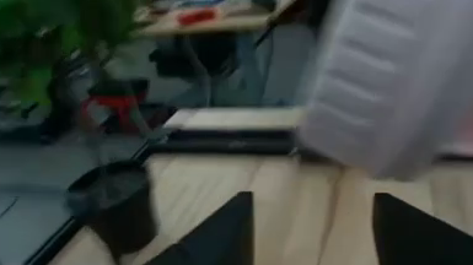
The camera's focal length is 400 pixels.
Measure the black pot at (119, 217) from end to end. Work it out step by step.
True size ≈ 12.6 cm
Edge pixels: (103, 169), (127, 253)
Apparent size = √((127 - 103)² + (253 - 169)²) = 87 px
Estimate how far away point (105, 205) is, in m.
0.52
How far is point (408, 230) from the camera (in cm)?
8.3
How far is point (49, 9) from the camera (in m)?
0.34
